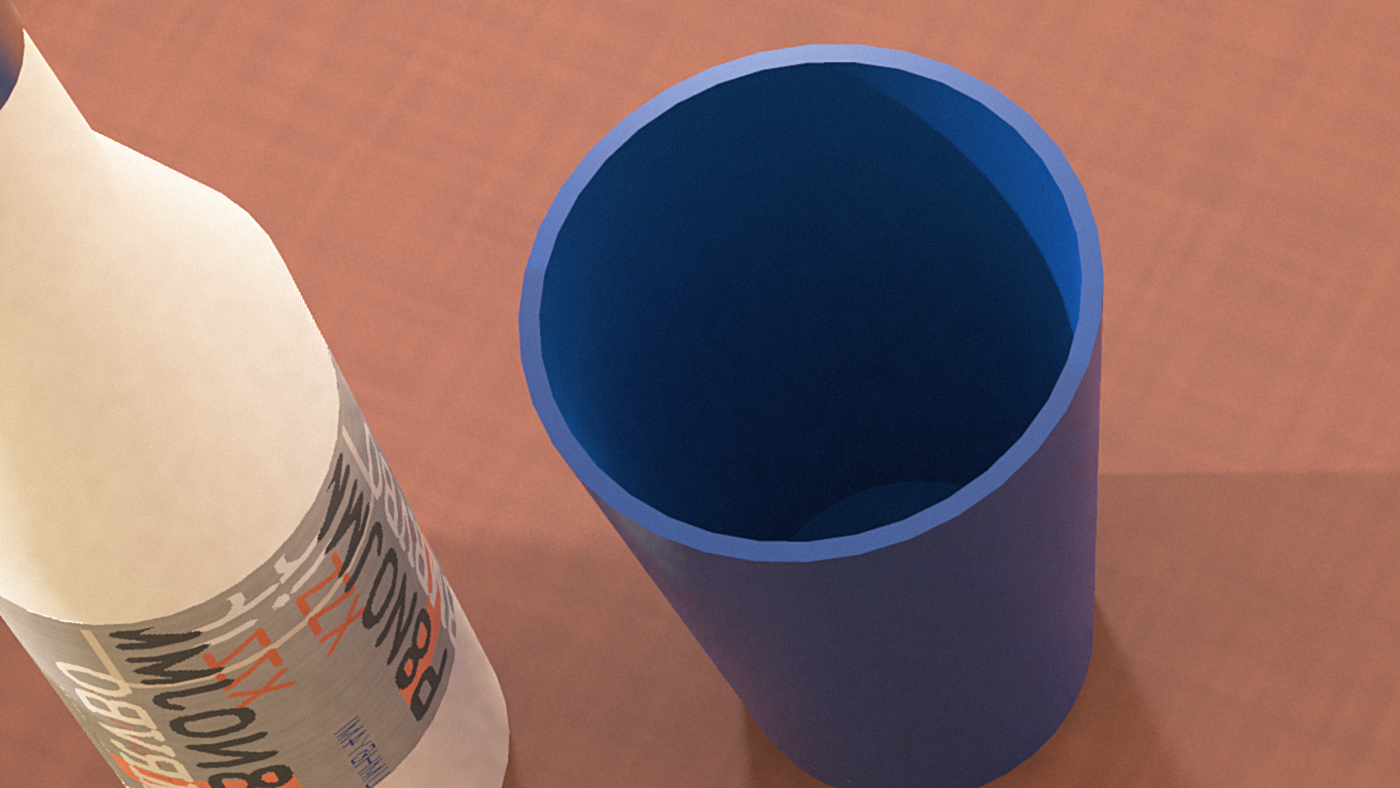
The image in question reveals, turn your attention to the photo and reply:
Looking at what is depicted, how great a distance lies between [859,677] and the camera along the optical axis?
663mm

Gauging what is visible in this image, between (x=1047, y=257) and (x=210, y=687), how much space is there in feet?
0.446

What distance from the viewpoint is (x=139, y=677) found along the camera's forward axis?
2.117 feet

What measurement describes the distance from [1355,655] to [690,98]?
0.150 m

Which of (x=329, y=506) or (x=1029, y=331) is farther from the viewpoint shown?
(x=1029, y=331)

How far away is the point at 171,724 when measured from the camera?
660 mm

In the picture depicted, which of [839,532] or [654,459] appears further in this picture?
[839,532]

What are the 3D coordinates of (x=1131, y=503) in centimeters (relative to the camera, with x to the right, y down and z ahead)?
(7.0, 1.8, 73.9)

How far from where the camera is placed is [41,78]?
22.16 inches

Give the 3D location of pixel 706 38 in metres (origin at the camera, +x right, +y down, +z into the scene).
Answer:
(0.001, -0.062, 0.796)

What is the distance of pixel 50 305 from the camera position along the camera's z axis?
582 millimetres

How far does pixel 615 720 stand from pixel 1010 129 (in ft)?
0.466

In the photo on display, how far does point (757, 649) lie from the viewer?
66.0cm

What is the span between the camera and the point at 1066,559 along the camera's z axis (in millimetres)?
667

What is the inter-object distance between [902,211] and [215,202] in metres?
0.115

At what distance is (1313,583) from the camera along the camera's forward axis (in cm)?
72.7
